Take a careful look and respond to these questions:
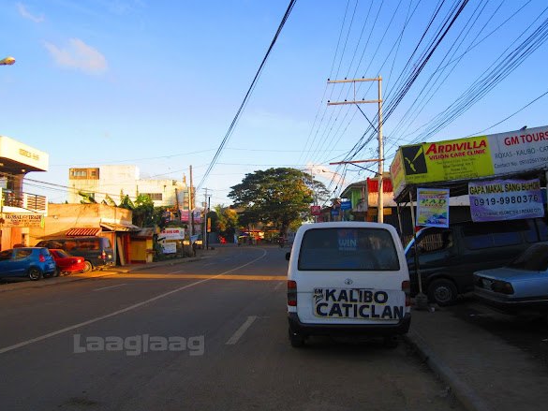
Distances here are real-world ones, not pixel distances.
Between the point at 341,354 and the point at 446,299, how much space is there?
4985 mm

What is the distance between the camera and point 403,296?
247 inches

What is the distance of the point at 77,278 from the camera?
22906mm

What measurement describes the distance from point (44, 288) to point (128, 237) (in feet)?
61.4

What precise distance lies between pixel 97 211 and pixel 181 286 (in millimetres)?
17807

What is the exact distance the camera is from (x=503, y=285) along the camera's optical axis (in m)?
7.34

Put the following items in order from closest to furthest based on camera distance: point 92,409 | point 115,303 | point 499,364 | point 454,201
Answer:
point 92,409
point 499,364
point 115,303
point 454,201

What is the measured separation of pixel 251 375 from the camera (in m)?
5.68

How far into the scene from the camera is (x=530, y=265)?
7.77 m

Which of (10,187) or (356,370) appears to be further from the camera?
(10,187)

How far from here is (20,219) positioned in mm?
23062

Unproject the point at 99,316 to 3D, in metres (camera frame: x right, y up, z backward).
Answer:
(-3.80, -2.43, -10.10)

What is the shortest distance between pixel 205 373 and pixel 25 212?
78.6 feet

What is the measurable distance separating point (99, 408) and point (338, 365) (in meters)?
3.02

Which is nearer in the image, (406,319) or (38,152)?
(406,319)

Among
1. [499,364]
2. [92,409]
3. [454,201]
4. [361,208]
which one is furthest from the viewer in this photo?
[361,208]

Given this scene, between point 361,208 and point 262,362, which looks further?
point 361,208

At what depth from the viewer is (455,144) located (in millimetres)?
9824

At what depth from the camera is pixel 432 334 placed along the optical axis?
772 centimetres

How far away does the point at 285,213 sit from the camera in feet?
237

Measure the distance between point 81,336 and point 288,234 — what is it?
7023cm

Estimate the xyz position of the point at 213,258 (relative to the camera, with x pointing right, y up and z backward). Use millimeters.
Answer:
(-5621, -4930, -42829)

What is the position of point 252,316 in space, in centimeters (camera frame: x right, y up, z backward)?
(-46, -237, -986)
